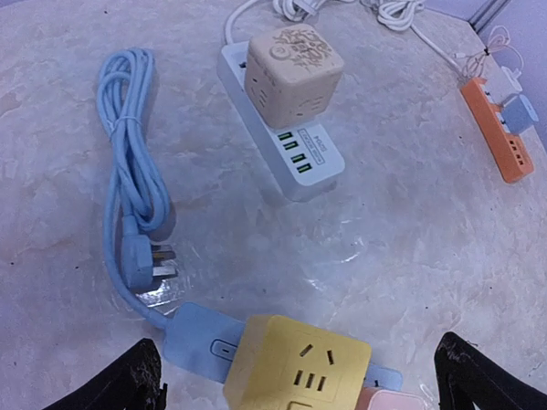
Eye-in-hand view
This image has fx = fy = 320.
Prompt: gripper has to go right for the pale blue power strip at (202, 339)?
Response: no

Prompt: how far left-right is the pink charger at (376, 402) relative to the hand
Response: right by 4.8 centimeters

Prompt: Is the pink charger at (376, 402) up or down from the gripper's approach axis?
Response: down

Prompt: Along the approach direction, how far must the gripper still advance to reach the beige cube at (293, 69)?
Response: 15.9 centimeters

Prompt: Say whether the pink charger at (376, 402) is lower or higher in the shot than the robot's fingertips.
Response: lower

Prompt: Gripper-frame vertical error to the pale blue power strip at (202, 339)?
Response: down by 7.4 centimeters

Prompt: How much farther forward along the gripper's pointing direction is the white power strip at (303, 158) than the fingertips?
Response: 18.1 centimeters

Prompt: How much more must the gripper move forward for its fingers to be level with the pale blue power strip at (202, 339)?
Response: 6.5 centimeters

